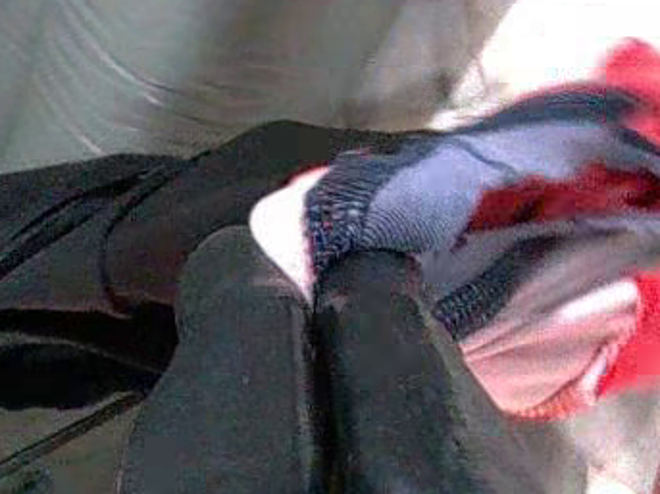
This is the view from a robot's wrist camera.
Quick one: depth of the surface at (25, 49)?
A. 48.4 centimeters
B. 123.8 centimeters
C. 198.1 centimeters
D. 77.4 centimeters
D.
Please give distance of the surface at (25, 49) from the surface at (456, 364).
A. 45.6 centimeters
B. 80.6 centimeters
B.
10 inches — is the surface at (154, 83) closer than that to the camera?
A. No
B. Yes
A.
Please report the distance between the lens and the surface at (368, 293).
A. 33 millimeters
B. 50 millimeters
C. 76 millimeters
C.
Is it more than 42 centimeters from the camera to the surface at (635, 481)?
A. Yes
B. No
A.
